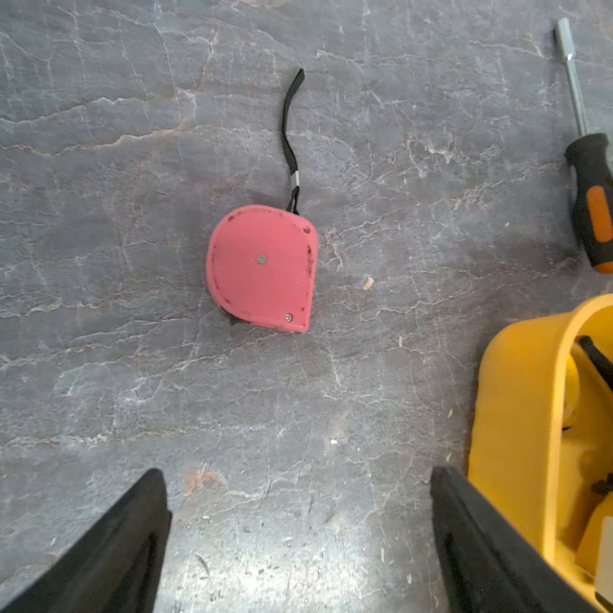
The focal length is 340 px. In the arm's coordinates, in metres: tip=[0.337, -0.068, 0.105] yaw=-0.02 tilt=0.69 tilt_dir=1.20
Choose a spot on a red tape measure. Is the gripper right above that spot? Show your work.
Red tape measure: at (261, 268)
Going straight down, the gripper lands at: (249, 428)
Error right in the picture ≈ 0.001 m
Error up in the picture ≈ 0.077 m
Picture right, in the arm's axes = (cos(yaw), sin(yaw)) = (cos(-0.02), sin(-0.02)) = (1.000, -0.020)
Picture up, in the arm's axes = (-sin(yaw), cos(yaw)) = (0.020, 1.000)
Move = error right × picture right + error up × picture up = 0.001 × (1.000, -0.020) + 0.077 × (0.020, 1.000) = (0.003, 0.077) m
Goal = tip + move = (0.337, -0.068) + (0.003, 0.077) = (0.340, 0.009) m
Length of the move = √(0.003² + 0.077²) = 0.077 m
Lined up (within 0.02 m)? 0.077 ≥ 0.02, so no
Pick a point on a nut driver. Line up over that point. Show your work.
Nut driver: at (596, 207)
Going straight down, the gripper lands at: (249, 428)
Error right in the picture ≈ 0.239 m
Error up in the picture ≈ 0.133 m
Picture right, in the arm's axes = (cos(yaw), sin(yaw)) = (cos(-0.02), sin(-0.02)) = (1.000, -0.020)
Picture up, in the arm's axes = (-sin(yaw), cos(yaw)) = (0.020, 1.000)
Move = error right × picture right + error up × picture up = 0.239 × (1.000, -0.020) + 0.133 × (0.020, 1.000) = (0.242, 0.128) m
Goal = tip + move = (0.337, -0.068) + (0.242, 0.128) = (0.579, 0.060) m
Length of the move = √(0.242² + 0.128²) = 0.274 m
Lined up already (within 0.02 m)? 0.274 ≥ 0.02, so no
